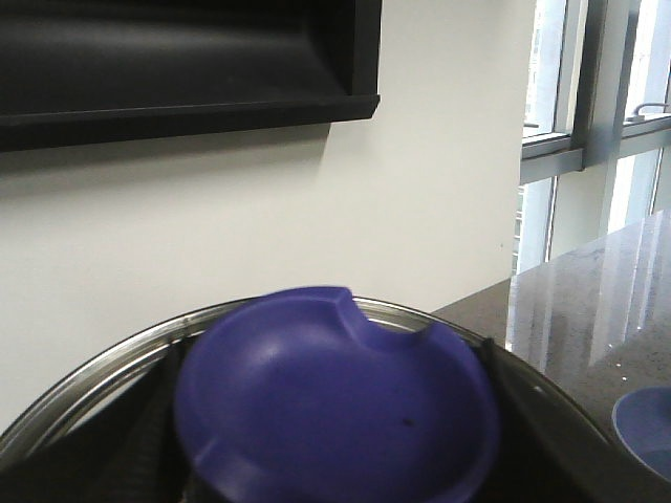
Q: is pixel (52,77) more distant from the lens than pixel (494,471)
(Y/N)
A: Y.
Q: Give me the range from the camera to pixel (283,171). [centimeters]
A: 52.9 cm.
Q: Estimate the true distance between pixel (283,171) and pixel (281,435). [centimeters]
A: 45.7 cm.
Q: Estimate the camera's range to pixel (387,379). [centimeters]
A: 9.4 cm.
Q: How far from the camera would you say pixel (281,435) is? [centimeters]
A: 8.4 cm.
